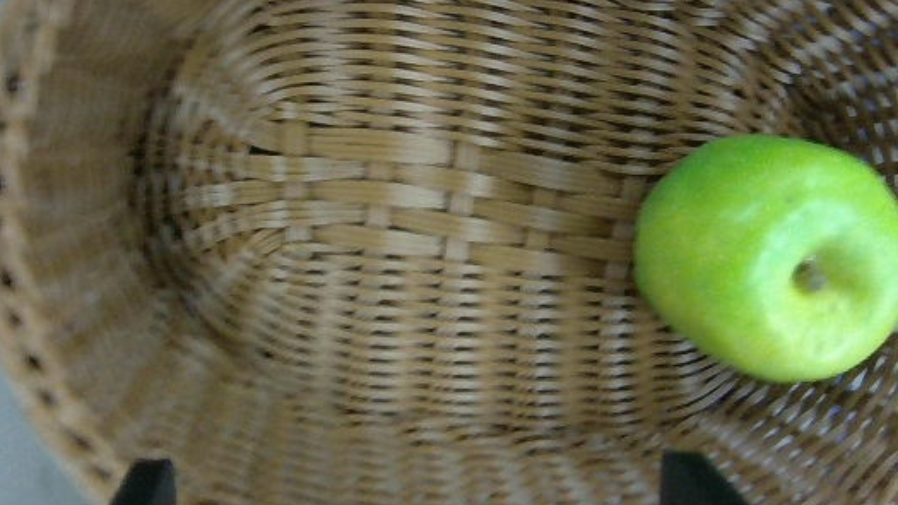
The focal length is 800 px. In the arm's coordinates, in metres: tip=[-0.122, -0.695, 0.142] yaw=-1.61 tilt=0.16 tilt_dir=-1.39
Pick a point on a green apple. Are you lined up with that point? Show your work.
Green apple: at (770, 255)
Where the gripper would land: (331, 321)
Offset right in the image ≈ 0.129 m
Offset up in the image ≈ 0.027 m
Image right, in the arm's axes = (cos(yaw), sin(yaw)) = (cos(-1.61), sin(-1.61)) = (-0.039, -0.999)
Image up, in the arm's axes = (-sin(yaw), cos(yaw)) = (0.999, -0.039)
Move = offset right * image right + offset up * image up = 0.129 * (-0.039, -0.999) + 0.027 * (0.999, -0.039) = (0.022, -0.130) m
Goal = tip + move = (-0.122, -0.695) + (0.022, -0.130) = (-0.100, -0.825) m
Distance to move = sqrt(0.022^2 + (-0.130)^2) = 0.132 m
Lined up (within 0.02 m)? 0.132 >= 0.02, so no
